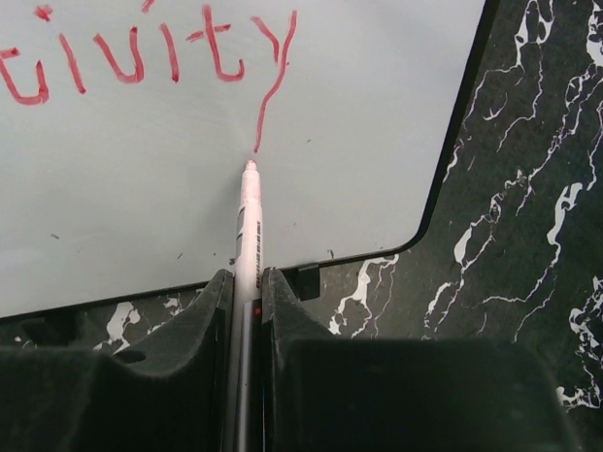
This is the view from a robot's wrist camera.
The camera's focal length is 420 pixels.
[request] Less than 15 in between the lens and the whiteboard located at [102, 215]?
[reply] yes
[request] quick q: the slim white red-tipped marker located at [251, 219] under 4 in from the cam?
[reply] no
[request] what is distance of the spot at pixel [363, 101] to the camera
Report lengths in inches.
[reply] 7 in
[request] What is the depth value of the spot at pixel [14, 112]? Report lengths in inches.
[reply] 6 in
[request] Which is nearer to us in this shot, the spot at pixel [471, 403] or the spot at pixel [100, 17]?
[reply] the spot at pixel [471, 403]
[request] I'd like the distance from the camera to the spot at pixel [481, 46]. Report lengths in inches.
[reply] 7 in
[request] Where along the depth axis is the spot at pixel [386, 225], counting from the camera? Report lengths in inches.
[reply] 9 in
